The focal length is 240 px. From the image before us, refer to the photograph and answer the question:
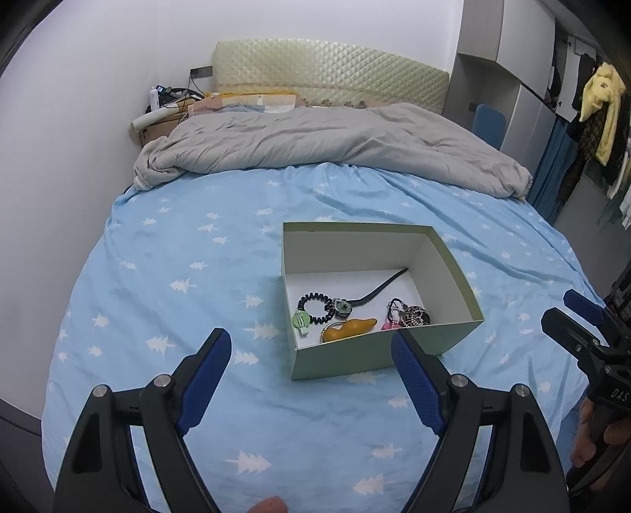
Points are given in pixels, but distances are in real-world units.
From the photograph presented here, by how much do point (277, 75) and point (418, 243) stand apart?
1.571 meters

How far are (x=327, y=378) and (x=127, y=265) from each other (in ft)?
1.356

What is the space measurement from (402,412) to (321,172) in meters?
0.588

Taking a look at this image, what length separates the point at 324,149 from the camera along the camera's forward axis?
26.07 inches

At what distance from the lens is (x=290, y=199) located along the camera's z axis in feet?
1.803

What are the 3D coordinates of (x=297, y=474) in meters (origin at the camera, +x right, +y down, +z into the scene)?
(-0.015, 0.237, 0.199)

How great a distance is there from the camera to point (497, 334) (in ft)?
1.120

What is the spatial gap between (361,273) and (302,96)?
154.2cm

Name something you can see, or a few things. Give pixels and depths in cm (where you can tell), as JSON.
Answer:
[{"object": "blue bed sheet", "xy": [178, 245], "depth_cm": 42.8}, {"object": "black hair stick", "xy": [383, 286], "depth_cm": 39.7}, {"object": "black spiral bracelet", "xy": [314, 306]}, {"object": "grey duvet", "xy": [316, 146], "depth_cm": 65.6}]

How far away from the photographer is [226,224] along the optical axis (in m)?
0.478

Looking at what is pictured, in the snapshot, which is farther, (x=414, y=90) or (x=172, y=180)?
(x=414, y=90)

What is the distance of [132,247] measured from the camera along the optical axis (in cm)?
41.0

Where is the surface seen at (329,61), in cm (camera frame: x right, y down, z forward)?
(13.4, -138.2, 122.0)

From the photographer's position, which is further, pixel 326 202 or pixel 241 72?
pixel 241 72

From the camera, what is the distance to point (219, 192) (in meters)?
0.559

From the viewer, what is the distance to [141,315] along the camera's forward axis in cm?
31.4

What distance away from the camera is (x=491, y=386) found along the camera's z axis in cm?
27.5

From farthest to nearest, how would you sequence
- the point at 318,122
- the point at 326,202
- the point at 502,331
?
1. the point at 318,122
2. the point at 326,202
3. the point at 502,331
